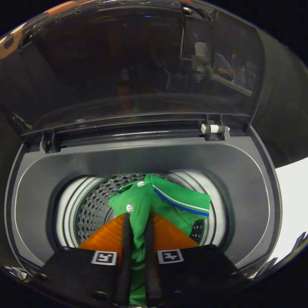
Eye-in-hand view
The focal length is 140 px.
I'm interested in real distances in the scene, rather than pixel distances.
What's the straight distance from the spot at pixel [146, 100] over to the spot at pixel [239, 99]?
Close to 6.5 inches.
I need the actual distance from the spot at pixel [228, 112] to the spot at pixel [192, 86], not the on-screen one.
Roughly 3.5 inches in a straight line.
What's the straight distance from the spot at pixel [212, 95] over to the spot at pixel [185, 90]?
That's roughly 1.8 inches.
Which one is more distant from the lens: the spot at pixel [212, 95] or the spot at pixel [95, 133]?
The farther one is the spot at pixel [95, 133].
